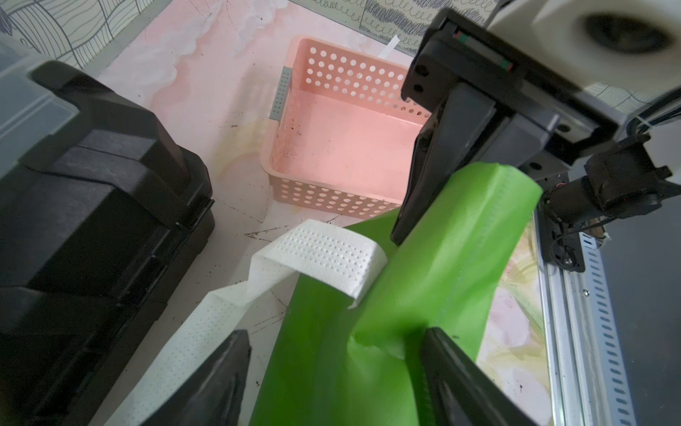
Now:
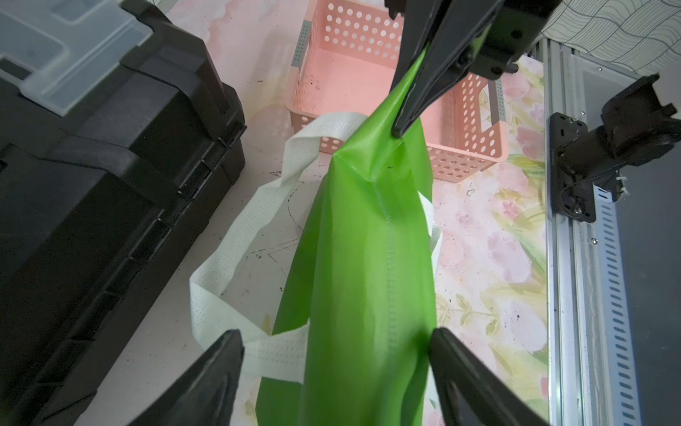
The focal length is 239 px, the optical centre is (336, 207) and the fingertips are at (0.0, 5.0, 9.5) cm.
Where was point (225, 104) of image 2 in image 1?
[185, 180]
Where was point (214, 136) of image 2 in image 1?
[170, 223]
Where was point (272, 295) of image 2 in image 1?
[247, 393]
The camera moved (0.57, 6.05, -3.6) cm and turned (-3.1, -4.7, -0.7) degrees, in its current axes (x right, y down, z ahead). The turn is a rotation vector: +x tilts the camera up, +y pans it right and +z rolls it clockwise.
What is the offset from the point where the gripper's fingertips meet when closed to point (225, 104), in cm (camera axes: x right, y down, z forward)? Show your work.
Same point in image 1: (185, 180)
Lens distortion: small, but non-square pixels can throw off triangulation
Depth by eye ≈ 22.7 cm
Right of the camera ≈ -10.5 cm
Down from the camera ≈ -9.1 cm
From the fingertips = (right, down, depth) − fingertips = (-10.5, -9.1, 22.7) − (0.0, 5.0, 9.5) = (-10.5, -14.1, 13.2) cm
Would the fingertips close on that exact spot? no
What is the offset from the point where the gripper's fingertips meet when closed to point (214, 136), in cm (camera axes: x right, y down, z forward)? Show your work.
Same point in image 1: (170, 223)
Lens distortion: small, but non-square pixels can throw off triangulation
Depth by eye ≈ 21.8 cm
Right of the camera ≈ -11.1 cm
Down from the camera ≈ -6.0 cm
From the fingertips = (right, down, depth) − fingertips = (-11.1, -6.0, 21.8) − (0.0, 5.0, 9.5) = (-11.1, -11.0, 12.3) cm
Would the fingertips close on that exact spot? no
